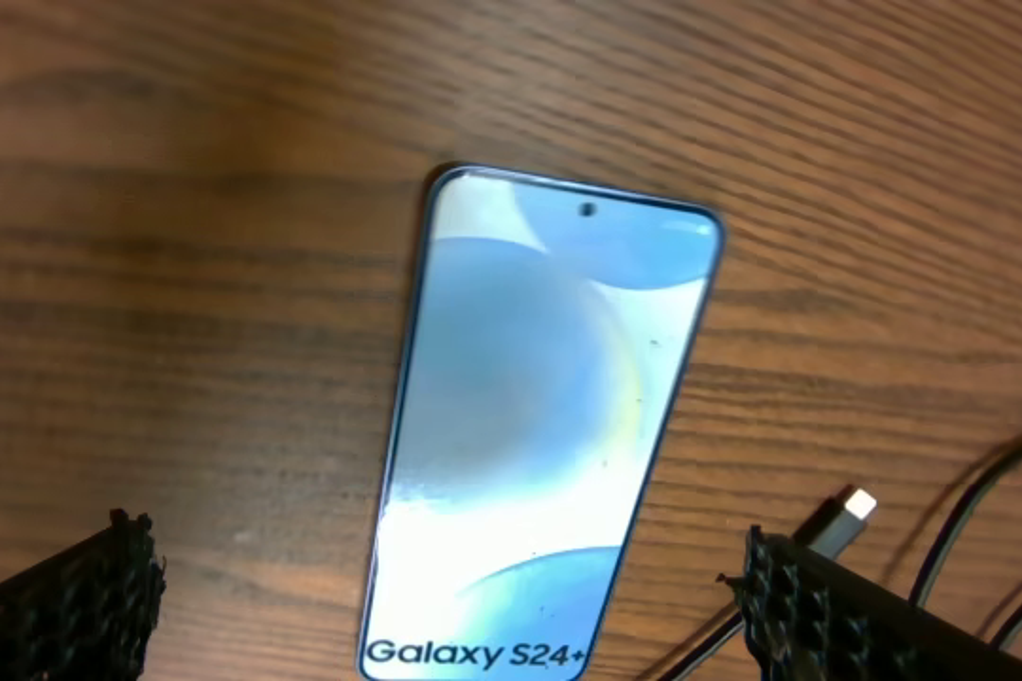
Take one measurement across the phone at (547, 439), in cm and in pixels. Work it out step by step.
True span: about 7.4 cm
Edge pixels: (395, 417), (655, 456)
Span in pixels = sqrt((655 - 395)^2 + (456 - 417)^2) = 263 px
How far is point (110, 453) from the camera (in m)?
0.16
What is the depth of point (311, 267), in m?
0.15
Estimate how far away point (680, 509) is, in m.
0.19
